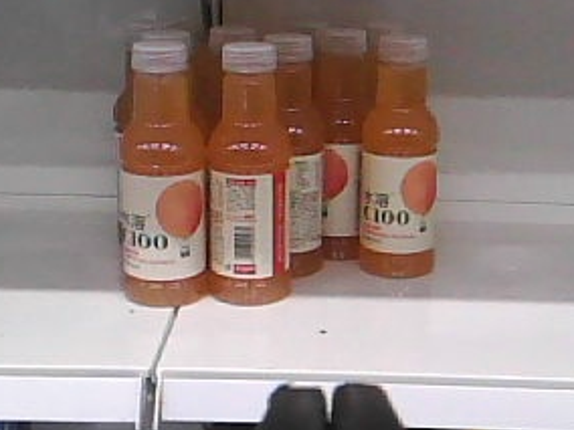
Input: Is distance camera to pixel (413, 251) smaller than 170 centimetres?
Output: yes
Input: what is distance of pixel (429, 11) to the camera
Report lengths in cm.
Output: 92
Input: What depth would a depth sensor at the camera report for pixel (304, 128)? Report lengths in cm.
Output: 79
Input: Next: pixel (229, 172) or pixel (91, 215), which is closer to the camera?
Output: pixel (229, 172)
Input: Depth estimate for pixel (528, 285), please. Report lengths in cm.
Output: 81
